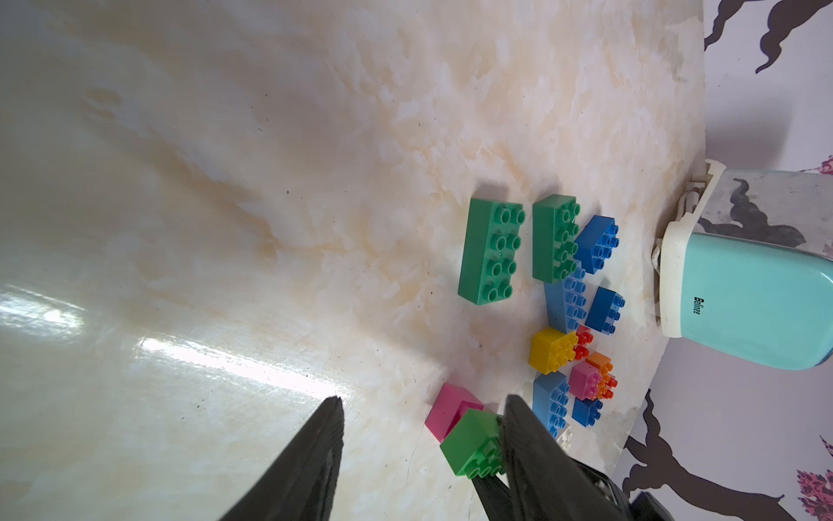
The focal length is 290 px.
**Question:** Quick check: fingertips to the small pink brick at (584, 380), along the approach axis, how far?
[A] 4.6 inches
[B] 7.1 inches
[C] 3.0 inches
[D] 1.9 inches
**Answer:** [B] 7.1 inches

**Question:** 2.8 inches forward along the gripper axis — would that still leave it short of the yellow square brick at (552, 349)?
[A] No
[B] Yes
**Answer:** [B] Yes

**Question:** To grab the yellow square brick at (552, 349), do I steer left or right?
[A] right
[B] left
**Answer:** [A] right

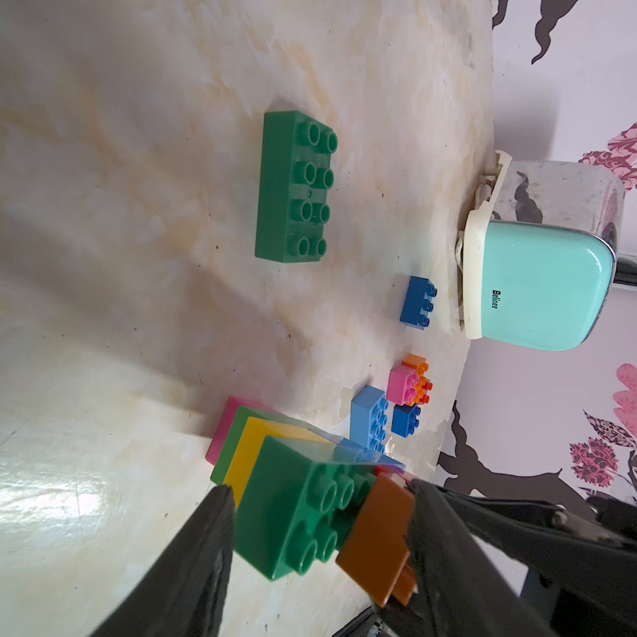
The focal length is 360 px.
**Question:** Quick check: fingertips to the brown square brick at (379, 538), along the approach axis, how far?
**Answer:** 0.4 inches

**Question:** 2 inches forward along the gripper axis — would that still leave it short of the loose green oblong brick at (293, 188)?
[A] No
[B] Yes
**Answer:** [B] Yes

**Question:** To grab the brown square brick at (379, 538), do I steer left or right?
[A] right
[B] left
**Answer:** [A] right

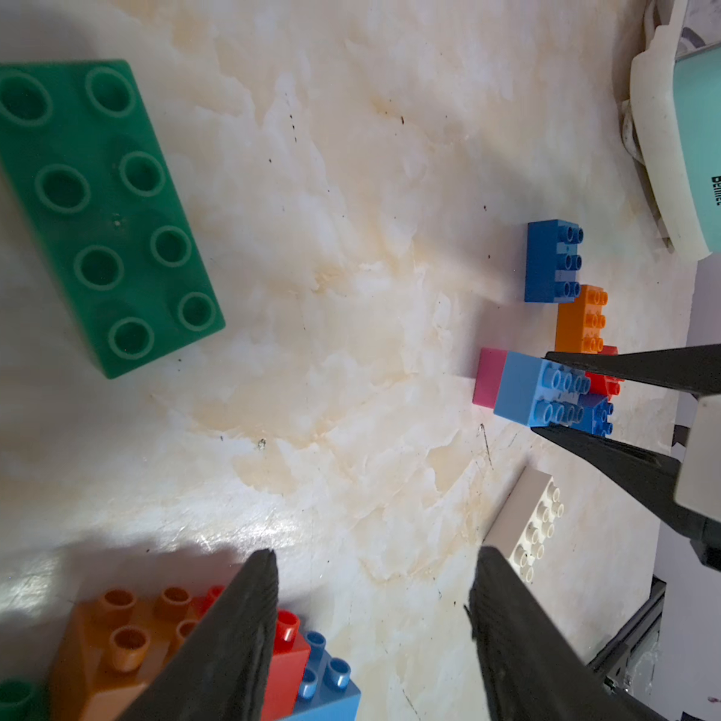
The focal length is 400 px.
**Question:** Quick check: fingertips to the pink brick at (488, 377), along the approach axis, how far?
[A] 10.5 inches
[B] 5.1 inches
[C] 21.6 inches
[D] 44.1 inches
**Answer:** [B] 5.1 inches

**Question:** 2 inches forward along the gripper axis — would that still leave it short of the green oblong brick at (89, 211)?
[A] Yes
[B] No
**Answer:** [B] No

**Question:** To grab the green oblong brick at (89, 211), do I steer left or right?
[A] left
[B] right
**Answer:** [A] left

